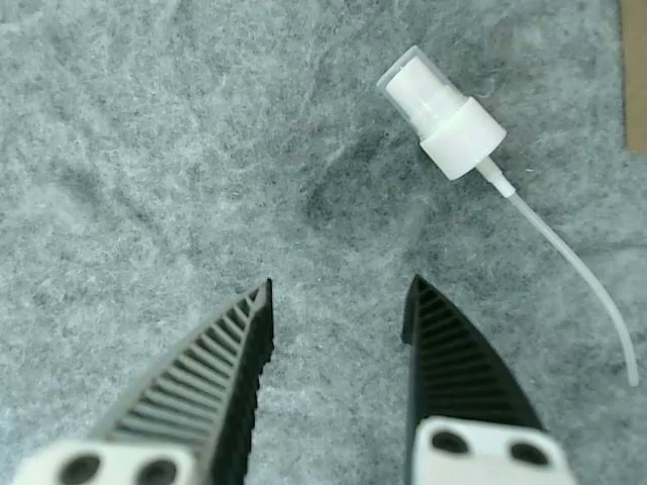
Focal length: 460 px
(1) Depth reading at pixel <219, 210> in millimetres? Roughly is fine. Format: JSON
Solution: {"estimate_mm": 158}
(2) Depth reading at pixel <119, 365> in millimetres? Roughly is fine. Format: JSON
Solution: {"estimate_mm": 167}
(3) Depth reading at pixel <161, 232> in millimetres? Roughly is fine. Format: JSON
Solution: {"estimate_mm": 160}
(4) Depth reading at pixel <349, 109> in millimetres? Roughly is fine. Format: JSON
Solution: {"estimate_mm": 152}
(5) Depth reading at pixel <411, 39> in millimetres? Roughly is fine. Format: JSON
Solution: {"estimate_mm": 148}
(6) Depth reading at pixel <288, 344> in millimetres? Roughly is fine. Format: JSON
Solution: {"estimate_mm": 163}
